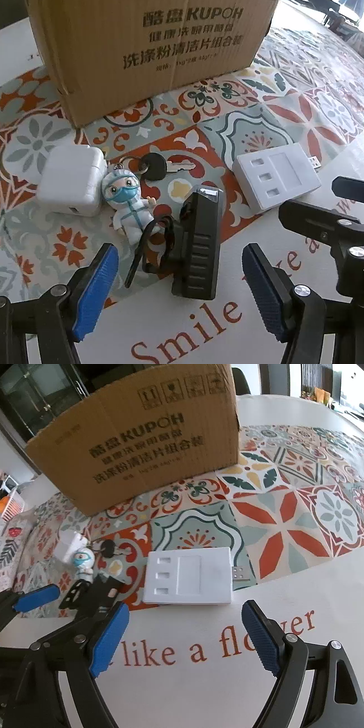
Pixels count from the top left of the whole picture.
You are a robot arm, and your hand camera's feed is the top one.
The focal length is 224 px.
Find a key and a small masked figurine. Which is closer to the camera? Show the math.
Key: pixel (157, 166), depth ≈ 17.3 cm
Small masked figurine: pixel (128, 204), depth ≈ 14.0 cm
Comparison: 14.0 < 17.3
Closer to the camera: small masked figurine
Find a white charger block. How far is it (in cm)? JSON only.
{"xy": [72, 180], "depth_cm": 13.2}
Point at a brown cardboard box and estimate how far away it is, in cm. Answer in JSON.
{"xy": [146, 26], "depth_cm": 12.7}
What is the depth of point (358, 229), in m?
0.078
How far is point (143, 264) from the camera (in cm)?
12.6
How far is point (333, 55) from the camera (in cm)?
37.7
